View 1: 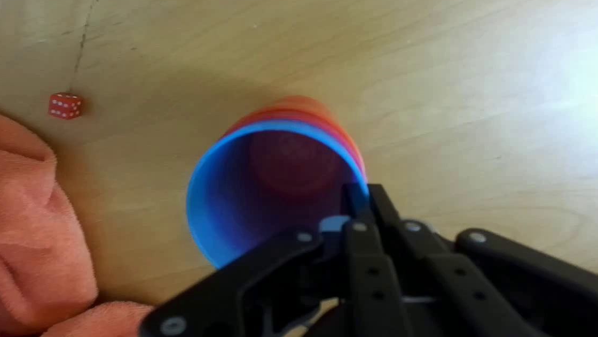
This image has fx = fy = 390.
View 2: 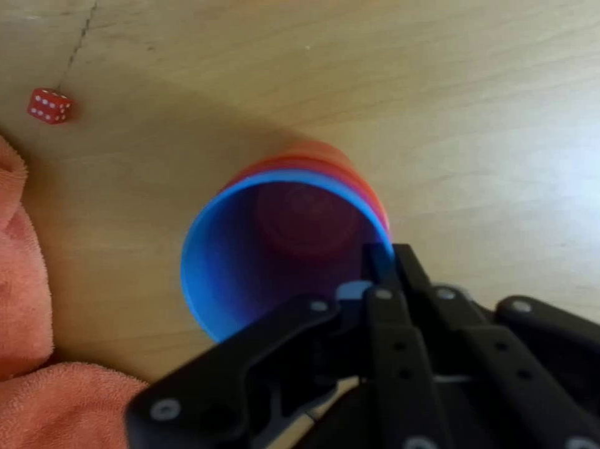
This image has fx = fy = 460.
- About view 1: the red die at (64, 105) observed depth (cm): 27.5
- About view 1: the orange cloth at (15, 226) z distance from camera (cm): 27.0
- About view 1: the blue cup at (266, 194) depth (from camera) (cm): 23.3
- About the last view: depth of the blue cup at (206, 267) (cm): 16.6
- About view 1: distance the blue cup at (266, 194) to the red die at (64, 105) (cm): 16.4
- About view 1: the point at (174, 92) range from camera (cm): 28.4
